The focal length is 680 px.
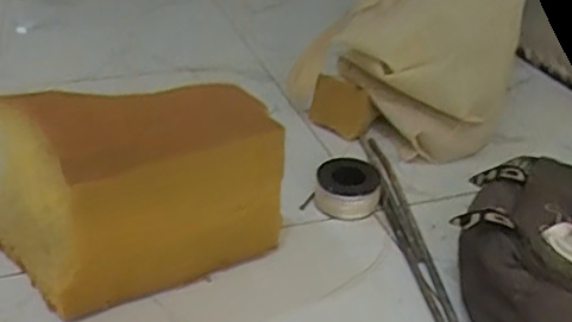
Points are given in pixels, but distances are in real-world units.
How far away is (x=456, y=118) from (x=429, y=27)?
0.458 ft

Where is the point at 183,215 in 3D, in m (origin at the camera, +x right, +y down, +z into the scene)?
(-0.105, 0.056, 0.699)

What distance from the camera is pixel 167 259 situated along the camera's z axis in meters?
0.720

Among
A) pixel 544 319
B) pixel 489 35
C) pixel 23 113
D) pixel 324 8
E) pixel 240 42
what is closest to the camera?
pixel 544 319

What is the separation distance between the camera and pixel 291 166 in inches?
43.30

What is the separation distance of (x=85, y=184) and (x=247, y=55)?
68.8cm

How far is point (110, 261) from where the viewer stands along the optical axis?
0.682 m

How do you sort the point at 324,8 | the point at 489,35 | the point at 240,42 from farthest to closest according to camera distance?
the point at 324,8 > the point at 240,42 > the point at 489,35

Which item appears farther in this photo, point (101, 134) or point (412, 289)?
point (412, 289)

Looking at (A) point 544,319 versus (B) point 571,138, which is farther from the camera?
(B) point 571,138

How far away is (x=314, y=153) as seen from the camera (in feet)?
3.537

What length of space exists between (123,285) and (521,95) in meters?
0.745

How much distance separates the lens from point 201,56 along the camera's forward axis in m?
1.309

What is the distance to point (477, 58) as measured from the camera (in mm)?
957

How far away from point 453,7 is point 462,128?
192mm

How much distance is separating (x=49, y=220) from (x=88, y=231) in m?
0.061

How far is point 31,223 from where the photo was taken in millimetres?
719

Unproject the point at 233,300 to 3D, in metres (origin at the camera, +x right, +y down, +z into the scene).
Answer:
(-0.055, 0.147, 0.726)

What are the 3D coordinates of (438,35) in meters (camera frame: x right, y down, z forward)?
(0.218, -0.180, 0.971)

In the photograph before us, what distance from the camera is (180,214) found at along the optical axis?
2.282ft

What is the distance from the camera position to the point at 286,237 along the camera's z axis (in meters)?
0.828

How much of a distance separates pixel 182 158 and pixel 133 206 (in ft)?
0.215

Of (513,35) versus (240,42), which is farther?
(240,42)
